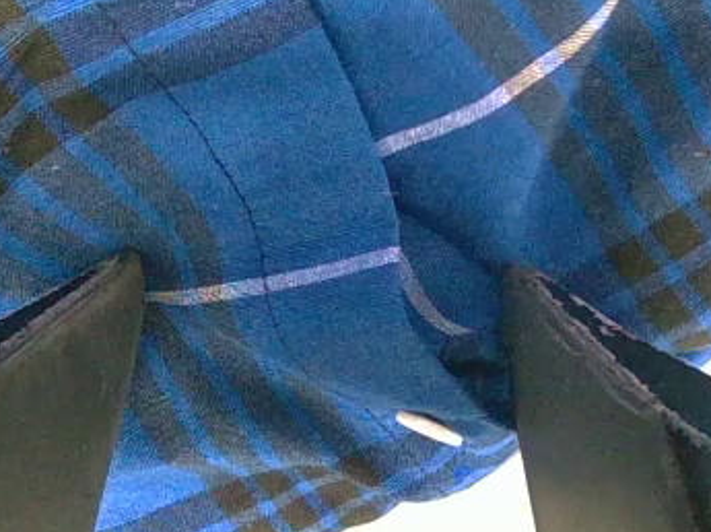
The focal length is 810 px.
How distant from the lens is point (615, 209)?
0.481 ft

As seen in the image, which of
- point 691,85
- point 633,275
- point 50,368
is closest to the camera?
point 50,368

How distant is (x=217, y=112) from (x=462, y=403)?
0.219ft

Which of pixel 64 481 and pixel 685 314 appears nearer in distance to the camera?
pixel 64 481

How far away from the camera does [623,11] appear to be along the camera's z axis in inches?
4.95

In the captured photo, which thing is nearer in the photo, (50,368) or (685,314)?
(50,368)

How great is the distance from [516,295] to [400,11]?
52mm

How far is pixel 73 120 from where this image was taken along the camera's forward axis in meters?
0.120

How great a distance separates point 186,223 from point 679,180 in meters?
0.086

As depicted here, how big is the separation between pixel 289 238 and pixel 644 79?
65mm

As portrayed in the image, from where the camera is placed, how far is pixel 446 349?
14.6 centimetres

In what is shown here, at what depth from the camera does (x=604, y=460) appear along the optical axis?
0.305 ft

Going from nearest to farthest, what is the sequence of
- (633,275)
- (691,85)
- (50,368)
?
1. (50,368)
2. (691,85)
3. (633,275)

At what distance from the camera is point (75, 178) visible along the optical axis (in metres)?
0.125

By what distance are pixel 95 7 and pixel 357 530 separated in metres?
0.154

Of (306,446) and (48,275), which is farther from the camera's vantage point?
(306,446)

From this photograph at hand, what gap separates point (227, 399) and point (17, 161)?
5.8 centimetres

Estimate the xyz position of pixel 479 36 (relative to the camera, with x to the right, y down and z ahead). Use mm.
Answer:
(18, -34, 117)

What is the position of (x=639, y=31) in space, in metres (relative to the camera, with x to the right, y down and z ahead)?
(0.046, -0.038, 0.128)

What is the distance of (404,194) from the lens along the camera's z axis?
0.133 m

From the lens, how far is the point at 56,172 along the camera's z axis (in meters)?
0.125

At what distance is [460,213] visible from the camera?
136 mm

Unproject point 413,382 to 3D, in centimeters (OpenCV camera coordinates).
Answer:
(1.0, 2.0, 14.3)
